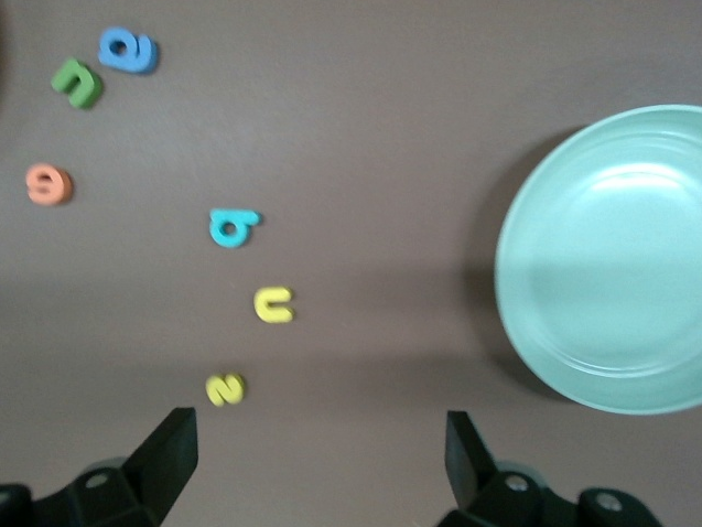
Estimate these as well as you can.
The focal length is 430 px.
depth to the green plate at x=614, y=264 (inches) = 11
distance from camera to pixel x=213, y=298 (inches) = 12
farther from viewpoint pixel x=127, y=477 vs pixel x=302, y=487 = pixel x=302, y=487
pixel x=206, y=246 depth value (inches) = 12
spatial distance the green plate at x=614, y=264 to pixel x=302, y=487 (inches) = 11
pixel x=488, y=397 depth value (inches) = 12
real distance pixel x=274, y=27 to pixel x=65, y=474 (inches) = 14
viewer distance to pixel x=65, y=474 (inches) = 13
